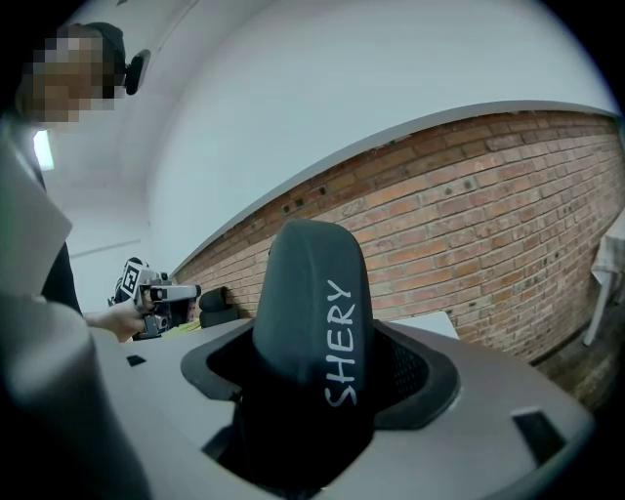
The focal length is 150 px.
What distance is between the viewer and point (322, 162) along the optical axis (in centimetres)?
45.7

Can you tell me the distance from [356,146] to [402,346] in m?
0.525

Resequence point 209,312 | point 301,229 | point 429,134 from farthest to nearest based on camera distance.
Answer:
point 209,312 → point 429,134 → point 301,229

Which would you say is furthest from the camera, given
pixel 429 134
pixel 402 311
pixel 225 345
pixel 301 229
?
pixel 402 311

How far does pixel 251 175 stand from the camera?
0.562 metres

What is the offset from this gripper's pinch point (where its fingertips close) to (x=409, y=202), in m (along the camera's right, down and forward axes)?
(0.364, -0.228, 0.363)

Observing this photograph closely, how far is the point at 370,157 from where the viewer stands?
48.9 cm

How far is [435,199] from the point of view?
0.426 meters

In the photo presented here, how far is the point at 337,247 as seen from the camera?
0.098 meters

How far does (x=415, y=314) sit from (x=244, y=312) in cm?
111.0

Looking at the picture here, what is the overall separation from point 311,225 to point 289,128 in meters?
0.557

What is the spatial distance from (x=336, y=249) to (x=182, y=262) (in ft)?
5.302

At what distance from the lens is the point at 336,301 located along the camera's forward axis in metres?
0.082

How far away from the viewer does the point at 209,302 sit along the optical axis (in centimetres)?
99.3

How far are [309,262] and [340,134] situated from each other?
0.485 metres

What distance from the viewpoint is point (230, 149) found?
58.5 centimetres

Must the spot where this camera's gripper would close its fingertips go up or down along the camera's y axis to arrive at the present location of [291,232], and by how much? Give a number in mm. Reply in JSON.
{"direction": "up", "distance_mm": 65}

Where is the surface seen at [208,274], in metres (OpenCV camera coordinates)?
(-0.952, 0.225, 1.189)

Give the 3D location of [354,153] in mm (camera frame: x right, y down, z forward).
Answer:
(148, -340, 455)

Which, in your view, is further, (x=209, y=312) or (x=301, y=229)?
(x=209, y=312)

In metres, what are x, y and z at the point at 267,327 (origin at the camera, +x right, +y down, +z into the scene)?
(-0.025, 0.043, 0.075)

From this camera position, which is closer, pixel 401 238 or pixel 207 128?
pixel 401 238

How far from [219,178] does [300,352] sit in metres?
0.871

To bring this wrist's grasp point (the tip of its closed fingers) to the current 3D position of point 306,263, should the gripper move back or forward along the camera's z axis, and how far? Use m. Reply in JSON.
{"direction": "back", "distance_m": 0.017}

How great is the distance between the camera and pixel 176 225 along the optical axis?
1.028m

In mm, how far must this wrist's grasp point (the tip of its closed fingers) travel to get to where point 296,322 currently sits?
36

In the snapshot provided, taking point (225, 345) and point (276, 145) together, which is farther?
point (276, 145)
